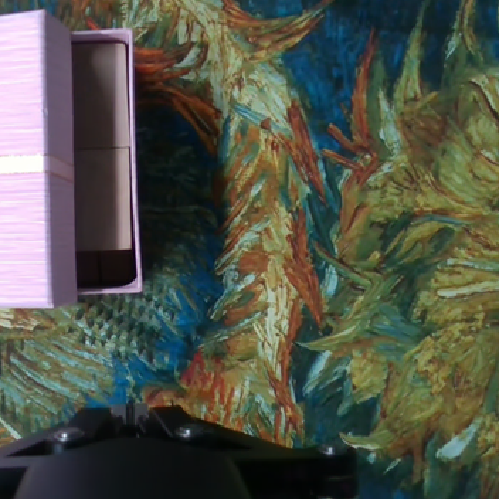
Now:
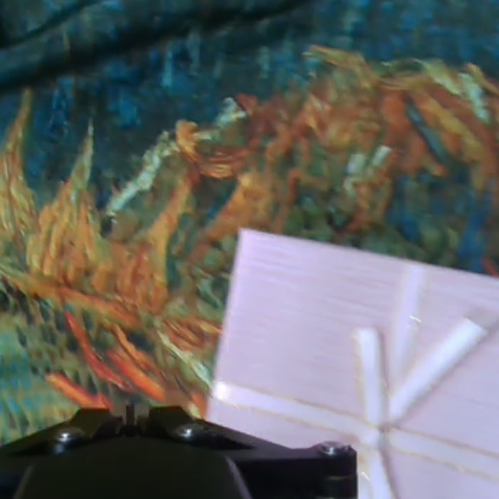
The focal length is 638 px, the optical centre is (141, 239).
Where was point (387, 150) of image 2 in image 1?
out of view
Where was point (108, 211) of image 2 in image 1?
out of view
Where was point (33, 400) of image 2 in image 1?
out of view
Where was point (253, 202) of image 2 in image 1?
out of view
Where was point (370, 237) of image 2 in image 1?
out of view
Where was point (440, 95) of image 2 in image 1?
out of view
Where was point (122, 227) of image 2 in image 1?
out of view
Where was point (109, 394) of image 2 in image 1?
out of view
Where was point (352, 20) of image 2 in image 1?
out of view
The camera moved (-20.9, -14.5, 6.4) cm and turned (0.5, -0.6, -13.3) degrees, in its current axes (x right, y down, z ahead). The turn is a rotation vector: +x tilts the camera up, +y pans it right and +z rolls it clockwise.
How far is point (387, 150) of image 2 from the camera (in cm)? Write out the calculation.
Same point in image 1: out of view, so can't triangulate
Depth ≈ 36.3 cm
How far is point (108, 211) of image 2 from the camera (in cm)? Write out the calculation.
Same point in image 1: out of view, so can't triangulate
Depth ≈ 36.5 cm
